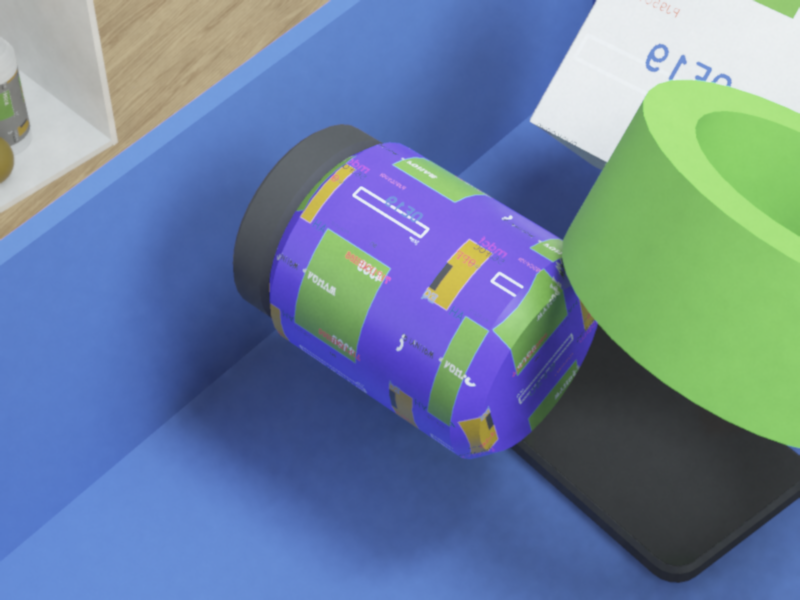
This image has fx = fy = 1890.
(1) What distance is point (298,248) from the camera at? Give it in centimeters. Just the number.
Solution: 55.1
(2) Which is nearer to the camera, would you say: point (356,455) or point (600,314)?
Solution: point (600,314)
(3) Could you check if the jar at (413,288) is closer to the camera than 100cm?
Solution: yes
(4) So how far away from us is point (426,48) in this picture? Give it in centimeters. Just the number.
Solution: 67.9
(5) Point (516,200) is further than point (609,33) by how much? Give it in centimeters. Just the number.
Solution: 11.4
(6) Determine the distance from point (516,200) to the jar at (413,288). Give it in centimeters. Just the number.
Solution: 20.6
